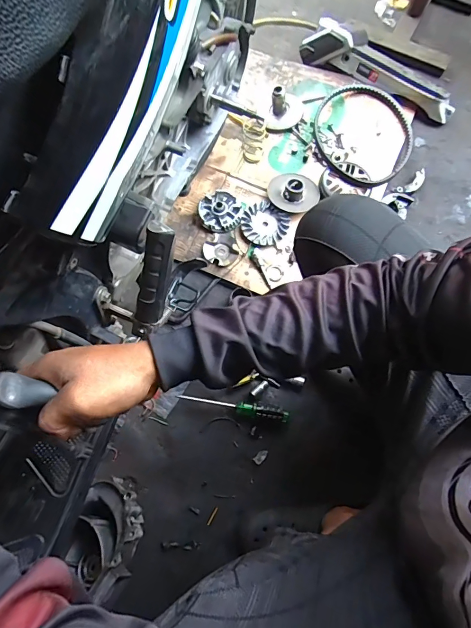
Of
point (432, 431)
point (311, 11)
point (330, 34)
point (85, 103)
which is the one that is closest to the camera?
point (85, 103)

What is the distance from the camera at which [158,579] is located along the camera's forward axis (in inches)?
26.39

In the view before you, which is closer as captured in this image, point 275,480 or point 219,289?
point 275,480

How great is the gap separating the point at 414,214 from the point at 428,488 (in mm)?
714

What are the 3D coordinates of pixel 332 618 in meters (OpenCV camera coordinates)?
(0.094, 0.295, 0.367)

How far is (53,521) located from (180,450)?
30.2 centimetres

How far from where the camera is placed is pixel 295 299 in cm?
34.8

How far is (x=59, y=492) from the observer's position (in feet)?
1.57

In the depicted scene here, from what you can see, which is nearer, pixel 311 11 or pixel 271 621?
pixel 271 621

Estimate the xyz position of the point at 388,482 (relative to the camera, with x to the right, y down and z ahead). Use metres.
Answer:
(0.217, 0.239, 0.536)

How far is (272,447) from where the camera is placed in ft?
2.46

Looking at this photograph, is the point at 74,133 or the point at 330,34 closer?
the point at 74,133

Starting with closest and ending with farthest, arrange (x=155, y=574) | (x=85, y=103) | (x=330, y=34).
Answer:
(x=85, y=103)
(x=155, y=574)
(x=330, y=34)

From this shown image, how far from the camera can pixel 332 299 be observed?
1.128ft

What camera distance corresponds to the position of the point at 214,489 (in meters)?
0.73

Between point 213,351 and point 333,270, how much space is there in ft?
0.47

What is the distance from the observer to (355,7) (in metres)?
1.09

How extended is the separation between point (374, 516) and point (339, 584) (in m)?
0.13

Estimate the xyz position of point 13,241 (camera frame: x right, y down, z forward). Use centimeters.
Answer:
(-16.2, -5.3, 27.6)

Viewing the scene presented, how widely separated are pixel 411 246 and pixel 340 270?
13.3cm

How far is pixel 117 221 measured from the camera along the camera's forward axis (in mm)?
438

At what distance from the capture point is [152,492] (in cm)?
72.3

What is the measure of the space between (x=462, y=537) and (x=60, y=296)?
1.360ft
